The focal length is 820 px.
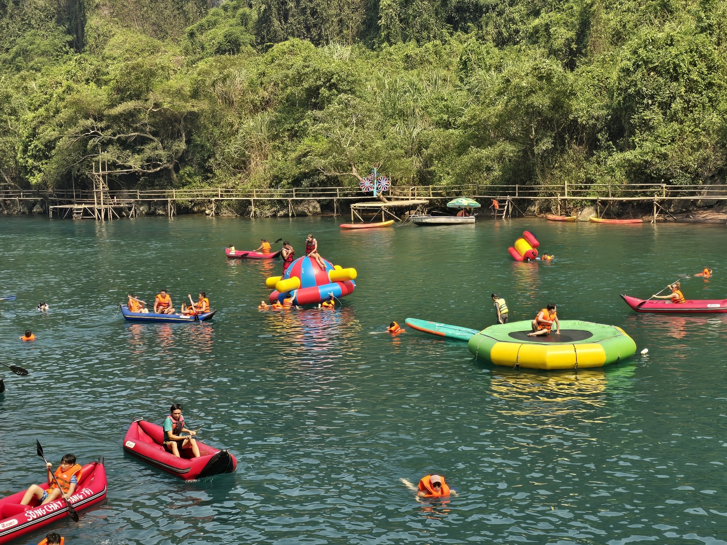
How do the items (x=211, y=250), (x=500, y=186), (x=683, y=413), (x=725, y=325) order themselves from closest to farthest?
(x=683, y=413) < (x=725, y=325) < (x=211, y=250) < (x=500, y=186)

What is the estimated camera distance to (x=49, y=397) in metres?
23.5

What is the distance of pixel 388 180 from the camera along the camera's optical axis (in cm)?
7603

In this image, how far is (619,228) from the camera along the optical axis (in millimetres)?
61162

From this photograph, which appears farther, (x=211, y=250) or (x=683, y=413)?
(x=211, y=250)

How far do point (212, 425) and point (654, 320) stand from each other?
18124 millimetres

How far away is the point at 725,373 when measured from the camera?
80.1 feet

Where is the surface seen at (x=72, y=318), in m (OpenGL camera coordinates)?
(-12.38, -1.96, -34.32)

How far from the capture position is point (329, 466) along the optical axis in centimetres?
1844

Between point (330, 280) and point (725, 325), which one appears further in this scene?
point (330, 280)

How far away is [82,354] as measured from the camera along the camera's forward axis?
28246 mm

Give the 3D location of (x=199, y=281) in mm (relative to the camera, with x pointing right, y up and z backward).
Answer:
(-8536, -492, -42323)

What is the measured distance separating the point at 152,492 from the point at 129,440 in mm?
2176

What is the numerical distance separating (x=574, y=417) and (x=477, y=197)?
55.0 meters

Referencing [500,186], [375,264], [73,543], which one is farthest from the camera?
[500,186]

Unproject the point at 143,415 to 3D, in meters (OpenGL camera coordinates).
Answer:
(-5.90, -3.84, -21.71)

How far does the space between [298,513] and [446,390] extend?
8251 millimetres

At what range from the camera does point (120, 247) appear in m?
59.8

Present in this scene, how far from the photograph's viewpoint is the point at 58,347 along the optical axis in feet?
96.4

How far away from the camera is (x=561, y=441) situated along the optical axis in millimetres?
19448

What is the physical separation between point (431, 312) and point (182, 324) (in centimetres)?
1007

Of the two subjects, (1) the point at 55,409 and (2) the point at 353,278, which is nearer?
(1) the point at 55,409

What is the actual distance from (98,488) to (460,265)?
30889 mm
